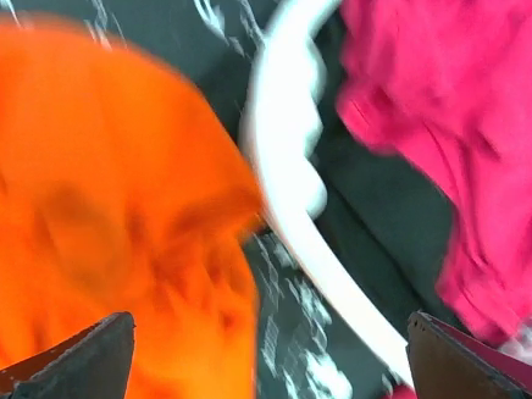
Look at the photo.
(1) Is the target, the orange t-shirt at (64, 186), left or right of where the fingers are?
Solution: Left
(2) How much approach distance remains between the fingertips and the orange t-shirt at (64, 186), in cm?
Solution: 2.9 cm
